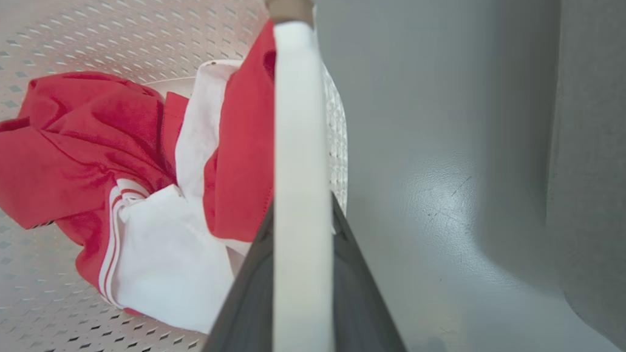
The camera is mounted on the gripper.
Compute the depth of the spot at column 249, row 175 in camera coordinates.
approximately 12.6 cm
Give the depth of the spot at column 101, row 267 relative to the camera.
approximately 16.6 cm
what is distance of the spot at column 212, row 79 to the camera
approximately 16.7 cm
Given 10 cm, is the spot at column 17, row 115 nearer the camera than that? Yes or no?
no
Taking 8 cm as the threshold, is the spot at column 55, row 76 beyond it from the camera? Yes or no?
yes
